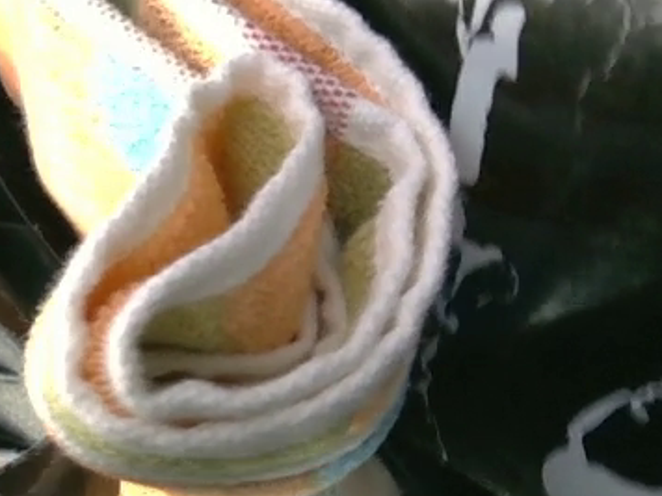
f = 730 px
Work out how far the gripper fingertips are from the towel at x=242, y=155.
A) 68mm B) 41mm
A

